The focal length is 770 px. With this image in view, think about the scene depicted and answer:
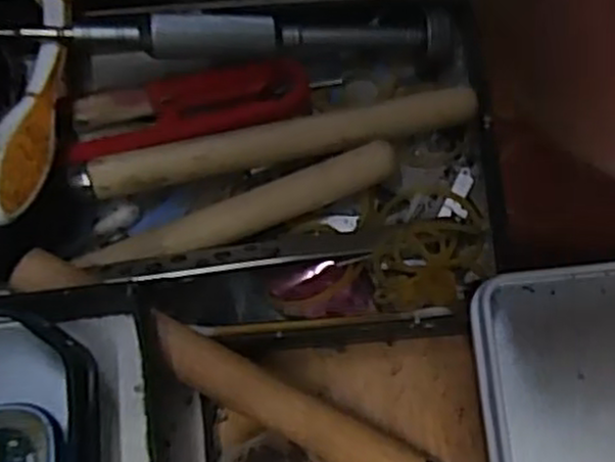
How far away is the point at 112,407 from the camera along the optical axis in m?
0.167

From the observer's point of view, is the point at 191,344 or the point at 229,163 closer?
the point at 191,344

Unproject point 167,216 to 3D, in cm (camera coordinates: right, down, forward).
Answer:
(-3.7, -0.4, 21.9)

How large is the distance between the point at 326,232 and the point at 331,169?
1.8 centimetres

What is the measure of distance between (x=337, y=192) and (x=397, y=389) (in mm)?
54

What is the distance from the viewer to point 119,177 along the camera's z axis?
0.205m

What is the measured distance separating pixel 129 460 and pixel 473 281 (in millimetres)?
93

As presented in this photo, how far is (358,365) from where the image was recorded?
0.655 feet

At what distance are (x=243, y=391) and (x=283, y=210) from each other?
5.1 cm

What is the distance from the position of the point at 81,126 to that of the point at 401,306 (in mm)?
103

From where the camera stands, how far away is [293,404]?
0.581 feet

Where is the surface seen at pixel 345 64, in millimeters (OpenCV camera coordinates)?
(12, -48, 228)

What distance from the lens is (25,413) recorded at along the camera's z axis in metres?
0.144

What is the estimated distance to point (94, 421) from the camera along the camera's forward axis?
148mm

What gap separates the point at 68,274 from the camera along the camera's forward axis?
0.599ft

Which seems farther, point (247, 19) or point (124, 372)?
point (247, 19)

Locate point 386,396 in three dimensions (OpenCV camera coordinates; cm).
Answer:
(2.1, 4.2, 19.5)

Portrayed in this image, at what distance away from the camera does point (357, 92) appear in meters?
0.230

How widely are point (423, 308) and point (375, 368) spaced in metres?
0.020

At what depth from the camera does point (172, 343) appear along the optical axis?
0.178m
